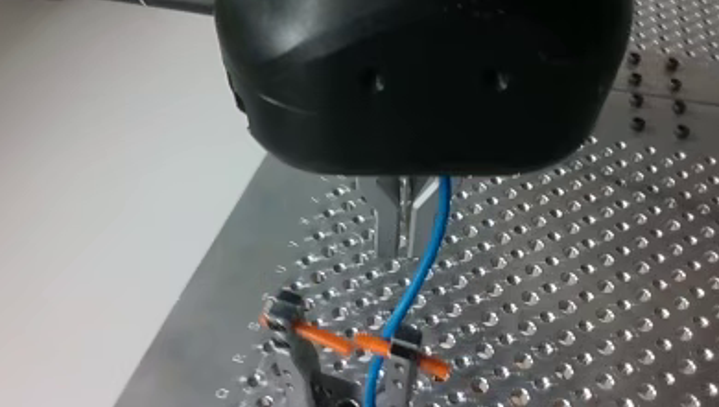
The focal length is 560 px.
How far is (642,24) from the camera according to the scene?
0.513m

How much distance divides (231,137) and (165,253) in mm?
115

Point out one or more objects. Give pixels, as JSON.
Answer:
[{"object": "orange strip", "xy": [360, 341]}]

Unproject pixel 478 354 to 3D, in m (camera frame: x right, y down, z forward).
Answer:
(0.061, 0.077, 0.284)

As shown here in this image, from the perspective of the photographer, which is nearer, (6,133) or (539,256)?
(539,256)

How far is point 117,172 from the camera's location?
15.94 inches

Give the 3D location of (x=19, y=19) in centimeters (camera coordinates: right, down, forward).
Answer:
(-35.9, -19.4, 59.6)

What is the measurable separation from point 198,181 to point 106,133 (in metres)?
0.102

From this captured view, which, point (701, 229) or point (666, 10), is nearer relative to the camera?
point (701, 229)

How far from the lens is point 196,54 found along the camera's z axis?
513 mm

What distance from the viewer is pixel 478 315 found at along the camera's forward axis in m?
0.299

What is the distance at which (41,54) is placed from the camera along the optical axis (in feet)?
1.763

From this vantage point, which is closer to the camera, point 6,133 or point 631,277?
point 631,277

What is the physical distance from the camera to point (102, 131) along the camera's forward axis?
44.0cm

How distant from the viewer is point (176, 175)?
40.0 cm

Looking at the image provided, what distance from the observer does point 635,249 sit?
32.8cm

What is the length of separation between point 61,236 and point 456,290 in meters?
0.254

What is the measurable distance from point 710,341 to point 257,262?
0.247 meters
